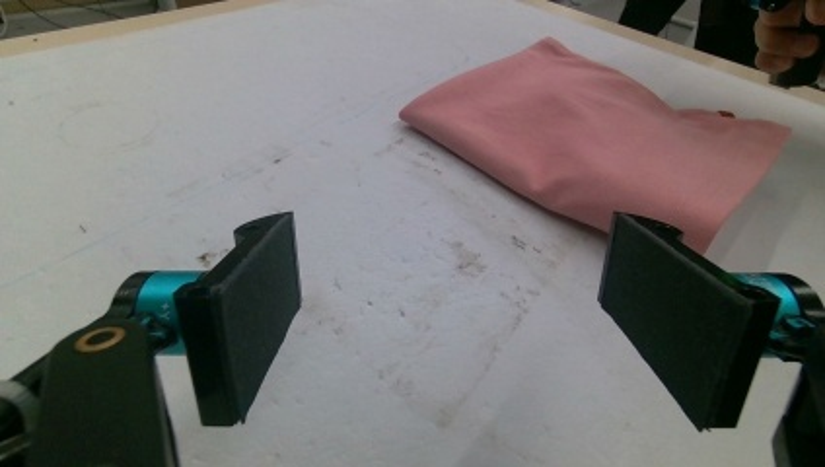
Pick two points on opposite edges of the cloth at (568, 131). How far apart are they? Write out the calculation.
Physical size ≈ 18.3 cm
Edges: (440, 83), (744, 197)
Size in the image = √((744 − 440)² + (197 − 83)²) = 325 px
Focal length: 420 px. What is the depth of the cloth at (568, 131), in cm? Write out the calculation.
Distance from the camera = focal length × physical size / size in the image = 420 × 18.3 / 325 = 23.6 cm
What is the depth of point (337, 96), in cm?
29.7
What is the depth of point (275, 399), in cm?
14.3
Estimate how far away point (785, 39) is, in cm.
29.1
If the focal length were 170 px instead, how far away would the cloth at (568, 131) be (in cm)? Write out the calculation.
Distance from the camera = focal length × physical size / size in the image = 170 × 18.3 / 325 = 9.6 cm
